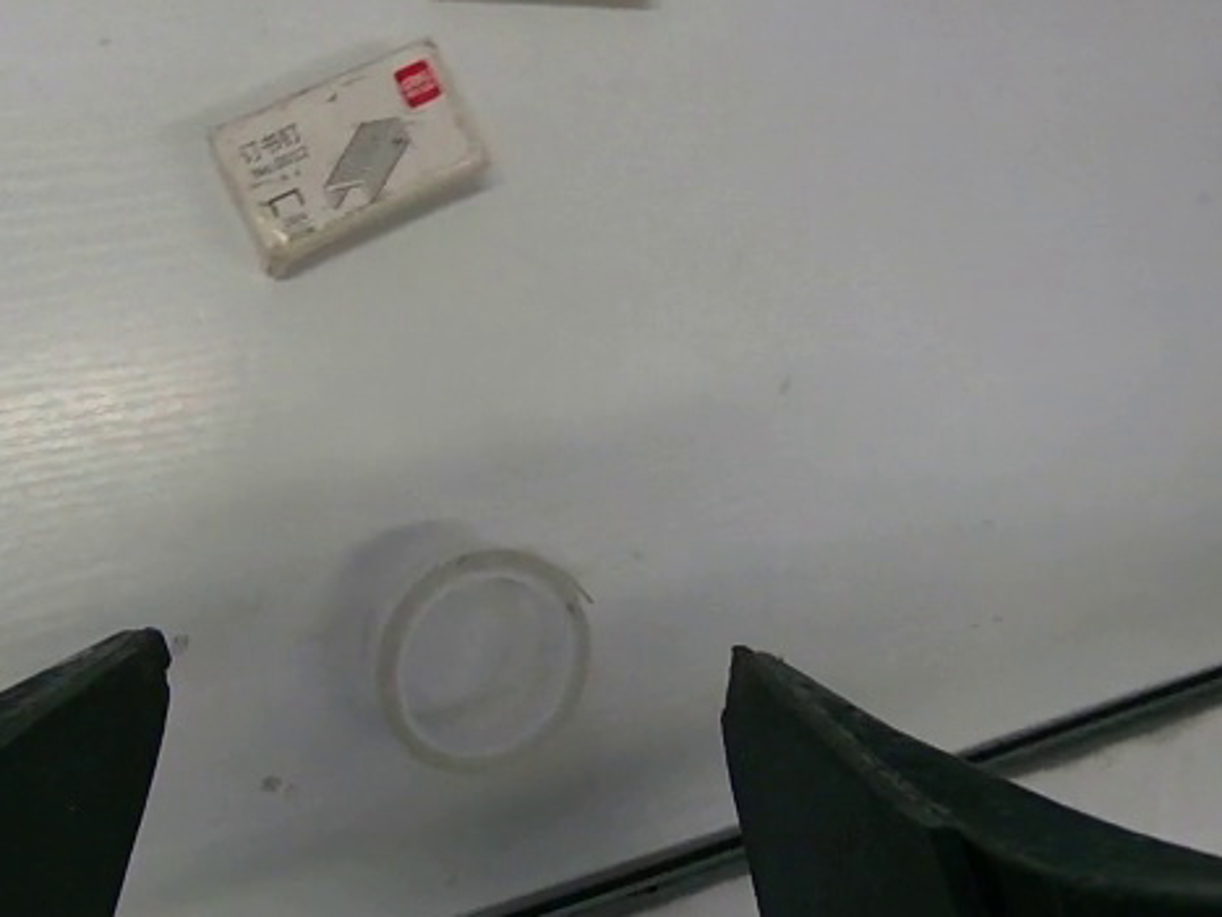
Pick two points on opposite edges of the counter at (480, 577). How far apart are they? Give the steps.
Real span: about 21.7 cm
Edge pixels: (480, 3), (480, 915)
Span in the image = 915 - 3 = 912 px
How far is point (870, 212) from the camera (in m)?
0.265
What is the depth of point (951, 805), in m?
0.085
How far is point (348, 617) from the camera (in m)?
0.238
